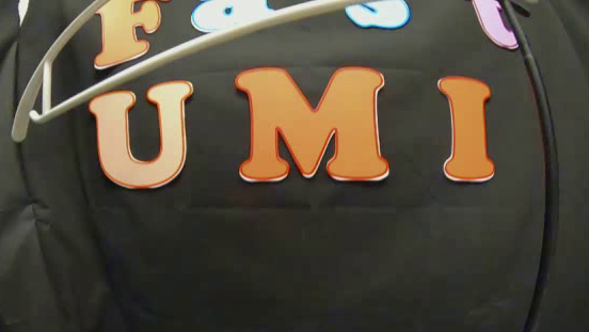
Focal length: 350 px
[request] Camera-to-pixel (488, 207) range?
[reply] Approximately 0.864 m.
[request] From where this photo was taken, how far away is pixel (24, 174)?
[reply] About 0.839 m.
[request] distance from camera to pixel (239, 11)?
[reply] Approximately 0.933 m.
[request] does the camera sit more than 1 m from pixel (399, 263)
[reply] no
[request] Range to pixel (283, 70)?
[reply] Pixel (283, 70) sits about 0.900 m away.
